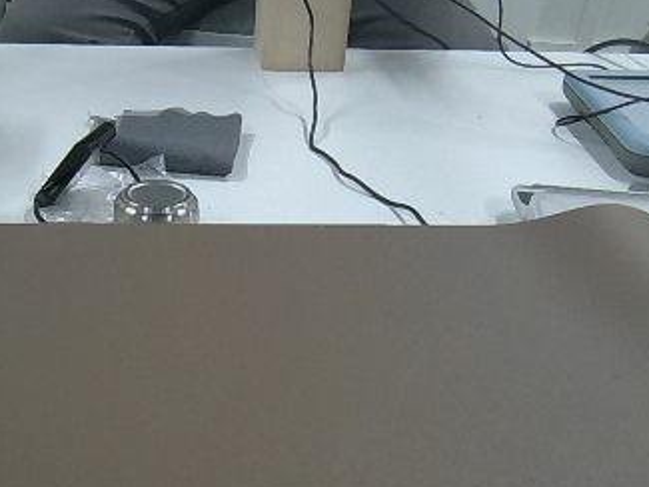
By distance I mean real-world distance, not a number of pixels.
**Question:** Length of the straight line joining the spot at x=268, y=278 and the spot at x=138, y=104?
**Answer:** 0.541 m

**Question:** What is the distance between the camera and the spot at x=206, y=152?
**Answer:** 0.781 m

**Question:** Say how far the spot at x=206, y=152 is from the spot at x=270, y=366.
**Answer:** 0.445 m

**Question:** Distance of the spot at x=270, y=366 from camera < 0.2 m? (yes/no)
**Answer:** No

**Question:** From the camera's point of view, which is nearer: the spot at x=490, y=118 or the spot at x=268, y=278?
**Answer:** The spot at x=268, y=278

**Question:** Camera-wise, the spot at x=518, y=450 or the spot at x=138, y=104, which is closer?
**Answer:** The spot at x=518, y=450

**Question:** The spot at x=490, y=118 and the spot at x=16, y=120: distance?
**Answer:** 0.458 m

